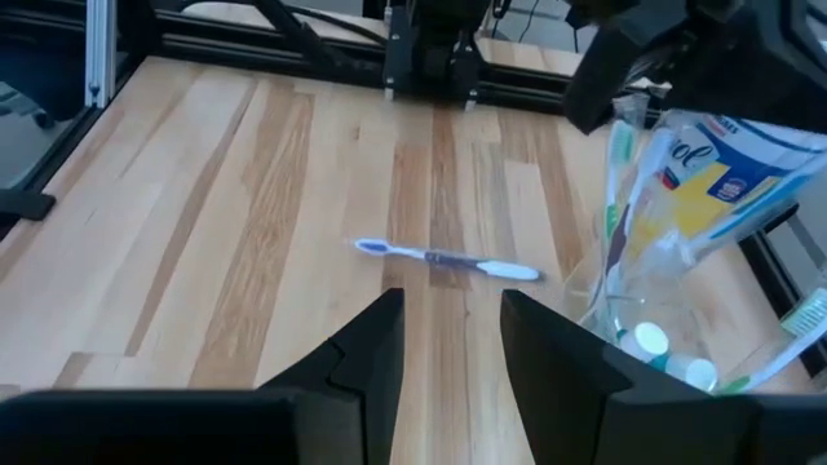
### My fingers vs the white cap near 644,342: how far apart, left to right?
right: 14.0 cm

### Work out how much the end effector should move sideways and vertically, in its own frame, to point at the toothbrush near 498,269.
right: 7.1 cm; down: 11.8 cm

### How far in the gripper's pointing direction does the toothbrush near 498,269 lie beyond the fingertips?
27.1 cm

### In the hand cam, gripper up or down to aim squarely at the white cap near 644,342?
down

